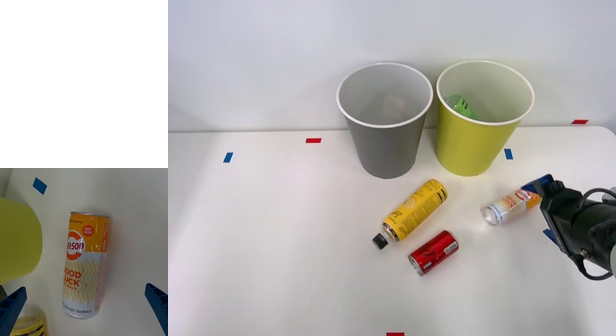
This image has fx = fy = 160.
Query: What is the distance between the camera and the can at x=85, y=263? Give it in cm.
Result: 19.1 cm
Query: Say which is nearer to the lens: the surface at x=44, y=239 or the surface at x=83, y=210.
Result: the surface at x=83, y=210
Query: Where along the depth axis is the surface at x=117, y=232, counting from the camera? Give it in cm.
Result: 21.4 cm
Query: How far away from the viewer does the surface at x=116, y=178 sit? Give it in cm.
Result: 20.8 cm
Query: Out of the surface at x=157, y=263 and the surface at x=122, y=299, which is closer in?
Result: the surface at x=157, y=263
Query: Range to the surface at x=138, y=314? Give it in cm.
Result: 20.8 cm
